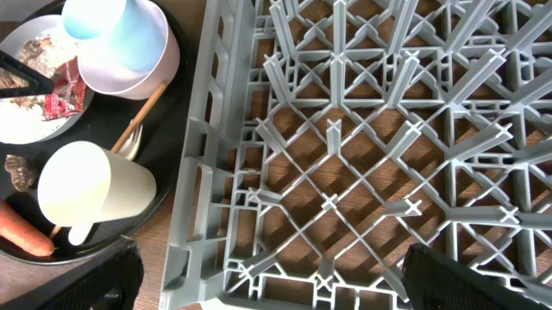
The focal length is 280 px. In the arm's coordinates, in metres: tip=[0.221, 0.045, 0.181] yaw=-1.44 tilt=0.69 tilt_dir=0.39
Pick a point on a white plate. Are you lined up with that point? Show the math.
White plate: pixel (25, 129)
Going straight down, the gripper lands at: (313, 233)
Offset right in the picture ≈ -0.387 m
Offset up in the picture ≈ 0.129 m
Picture right, in the arm's axes = (cos(yaw), sin(yaw)) = (cos(-1.44), sin(-1.44)) = (0.130, -0.991)
Picture up, in the arm's axes = (-sin(yaw), cos(yaw)) = (0.991, 0.130)
Move = offset right × picture right + offset up × picture up = -0.387 × (0.130, -0.991) + 0.129 × (0.991, 0.130) = (0.078, 0.400) m
Goal = tip + move = (0.221, 0.045) + (0.078, 0.400) = (0.299, 0.445) m
Distance to move = √(0.078² + 0.400²) = 0.408 m
Lined up (within 0.02 m)? 0.408 ≥ 0.02, so no
